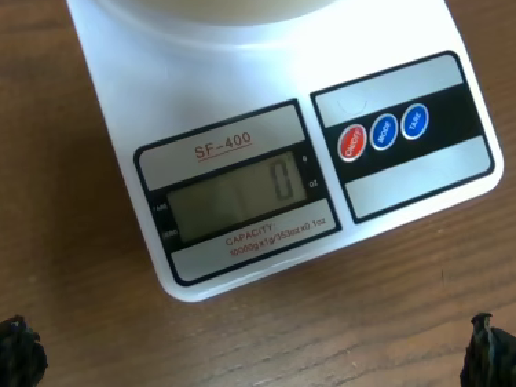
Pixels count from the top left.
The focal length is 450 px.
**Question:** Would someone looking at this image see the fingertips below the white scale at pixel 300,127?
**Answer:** yes

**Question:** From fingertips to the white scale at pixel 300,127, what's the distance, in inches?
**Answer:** 4.0 in

